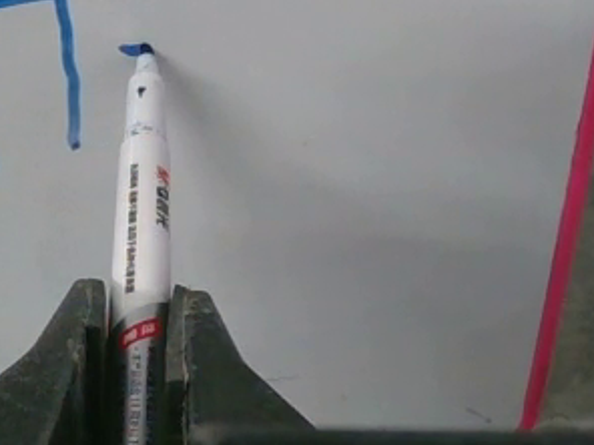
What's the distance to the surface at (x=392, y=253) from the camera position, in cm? 25.0cm.
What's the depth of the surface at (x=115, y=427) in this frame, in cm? 11.4cm.
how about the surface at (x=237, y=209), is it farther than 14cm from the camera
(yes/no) Yes.
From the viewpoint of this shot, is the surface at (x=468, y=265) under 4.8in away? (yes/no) No.
